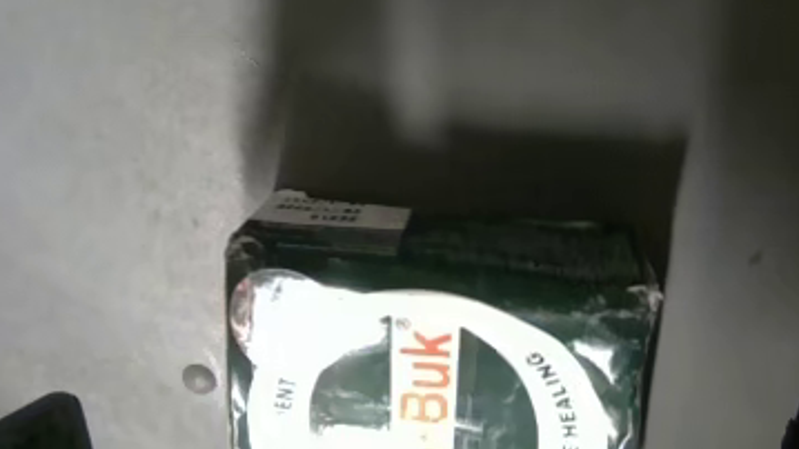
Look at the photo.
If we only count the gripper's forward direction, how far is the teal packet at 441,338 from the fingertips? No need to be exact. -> 1cm
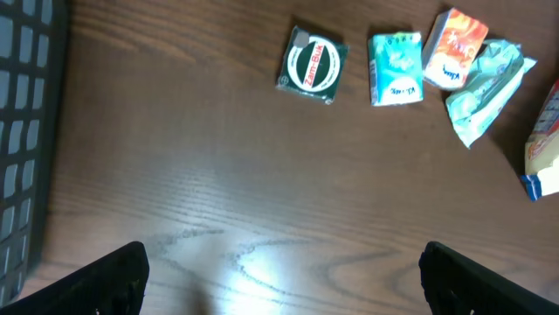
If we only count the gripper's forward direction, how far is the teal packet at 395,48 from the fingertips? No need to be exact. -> 25cm
